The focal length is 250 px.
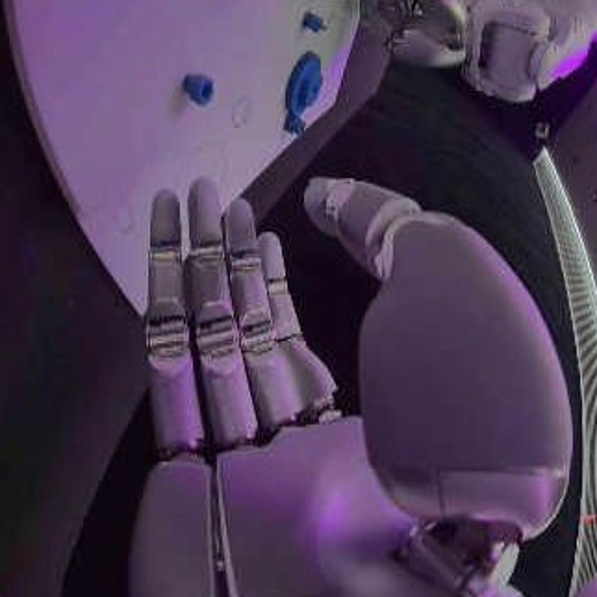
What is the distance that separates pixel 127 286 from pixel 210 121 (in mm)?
114

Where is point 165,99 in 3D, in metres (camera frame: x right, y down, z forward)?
(-0.078, -0.085, 0.113)

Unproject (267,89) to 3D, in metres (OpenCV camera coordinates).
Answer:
(-0.034, -0.153, 0.200)

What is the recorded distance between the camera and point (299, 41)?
0.635 feet

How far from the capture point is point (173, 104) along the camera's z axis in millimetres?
120

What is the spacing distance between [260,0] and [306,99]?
13.5 cm

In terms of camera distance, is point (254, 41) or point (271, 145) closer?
point (254, 41)

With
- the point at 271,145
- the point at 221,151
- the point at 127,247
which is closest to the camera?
the point at 127,247

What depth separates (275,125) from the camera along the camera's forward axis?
254mm

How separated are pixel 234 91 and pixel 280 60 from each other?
0.207 ft

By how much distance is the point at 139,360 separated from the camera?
23.8 cm

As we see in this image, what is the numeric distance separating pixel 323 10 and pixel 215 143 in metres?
0.163

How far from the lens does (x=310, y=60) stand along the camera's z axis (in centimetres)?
21.7

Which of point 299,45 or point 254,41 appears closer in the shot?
point 254,41

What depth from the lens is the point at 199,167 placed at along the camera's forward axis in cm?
18.0

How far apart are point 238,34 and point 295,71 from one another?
108mm

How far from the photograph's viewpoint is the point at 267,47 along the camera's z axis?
0.162 meters

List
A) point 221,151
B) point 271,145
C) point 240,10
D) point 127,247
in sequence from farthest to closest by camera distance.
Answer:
point 271,145 → point 221,151 → point 127,247 → point 240,10

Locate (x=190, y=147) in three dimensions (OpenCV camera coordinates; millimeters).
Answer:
(-80, -83, 157)

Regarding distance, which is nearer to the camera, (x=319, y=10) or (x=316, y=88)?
(x=319, y=10)

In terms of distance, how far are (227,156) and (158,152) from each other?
83mm

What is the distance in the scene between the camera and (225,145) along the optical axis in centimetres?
19.5

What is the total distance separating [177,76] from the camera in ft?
0.360
